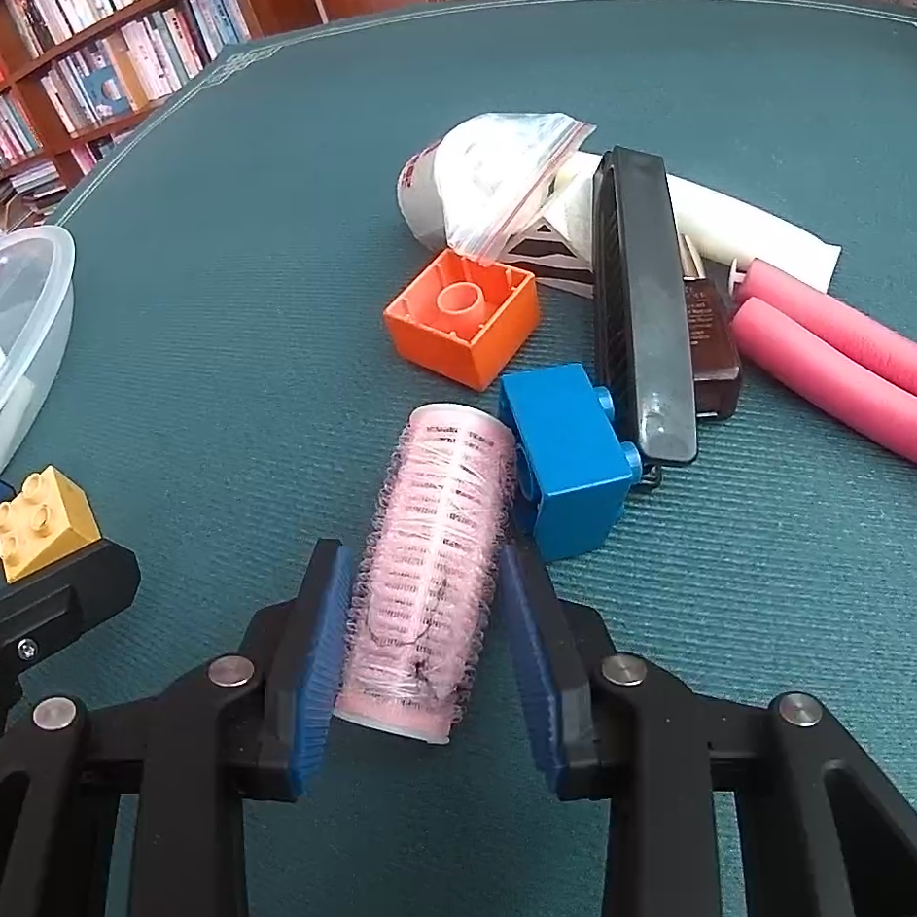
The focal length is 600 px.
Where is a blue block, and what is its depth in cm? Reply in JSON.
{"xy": [578, 476], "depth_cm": 11.2}
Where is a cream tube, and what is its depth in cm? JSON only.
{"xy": [729, 229], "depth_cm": 16.1}
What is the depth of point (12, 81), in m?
1.142
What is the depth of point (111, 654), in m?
0.144
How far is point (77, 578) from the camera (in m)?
0.117
